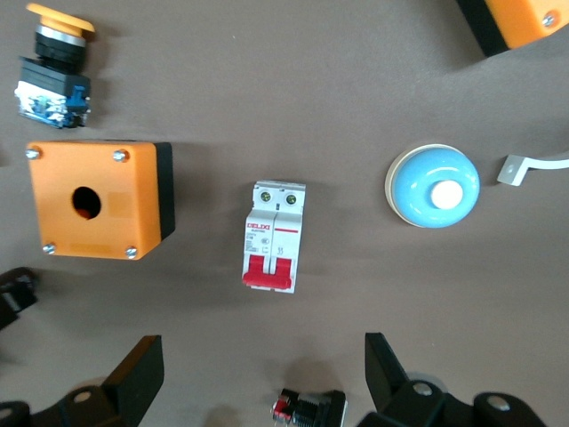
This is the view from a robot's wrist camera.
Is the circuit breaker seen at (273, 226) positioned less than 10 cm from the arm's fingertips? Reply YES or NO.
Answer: YES
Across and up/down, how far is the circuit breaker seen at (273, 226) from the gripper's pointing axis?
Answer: right by 0.3 cm, then up by 4.6 cm
